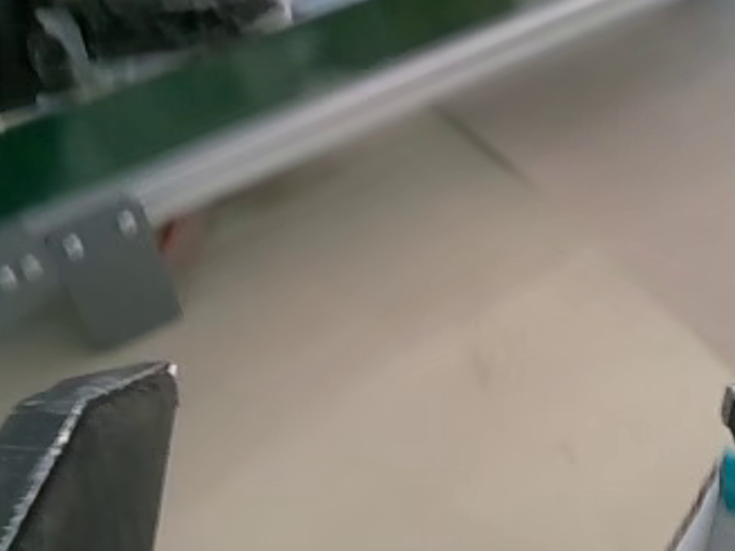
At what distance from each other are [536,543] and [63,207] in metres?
0.21

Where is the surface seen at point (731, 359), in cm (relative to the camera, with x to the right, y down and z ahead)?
(13.7, 3.1, 32.7)

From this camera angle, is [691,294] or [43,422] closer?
[43,422]

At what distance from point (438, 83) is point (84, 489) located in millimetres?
342

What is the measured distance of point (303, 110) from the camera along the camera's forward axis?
1.211 ft

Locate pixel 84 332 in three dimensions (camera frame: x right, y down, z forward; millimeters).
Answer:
(-119, 24, 374)

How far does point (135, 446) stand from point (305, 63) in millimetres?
332

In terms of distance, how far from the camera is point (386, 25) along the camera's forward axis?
0.42m

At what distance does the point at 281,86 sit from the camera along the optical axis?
388 mm

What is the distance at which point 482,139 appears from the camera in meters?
0.47

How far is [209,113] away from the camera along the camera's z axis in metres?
0.38

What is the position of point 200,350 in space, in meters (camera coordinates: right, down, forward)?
(-0.069, 0.031, 0.369)

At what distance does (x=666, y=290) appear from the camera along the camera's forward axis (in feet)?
1.19

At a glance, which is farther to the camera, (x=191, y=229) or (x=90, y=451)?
(x=191, y=229)

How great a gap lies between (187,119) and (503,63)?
143mm

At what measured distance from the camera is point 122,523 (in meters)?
0.08

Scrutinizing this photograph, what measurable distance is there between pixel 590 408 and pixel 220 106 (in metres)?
0.20

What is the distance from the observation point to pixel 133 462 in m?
0.09

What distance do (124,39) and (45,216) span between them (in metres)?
0.08

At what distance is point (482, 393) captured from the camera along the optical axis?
330 mm
